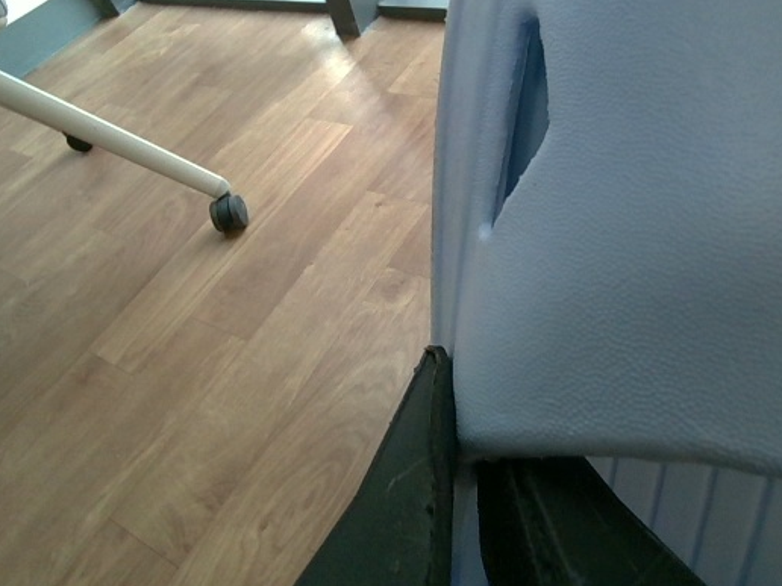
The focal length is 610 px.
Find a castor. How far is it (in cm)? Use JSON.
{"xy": [229, 212], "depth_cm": 94.2}
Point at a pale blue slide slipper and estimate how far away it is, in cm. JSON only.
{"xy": [676, 156], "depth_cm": 6.3}
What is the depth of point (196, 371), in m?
0.774
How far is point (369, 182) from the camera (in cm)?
96.8
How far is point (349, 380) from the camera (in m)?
0.711
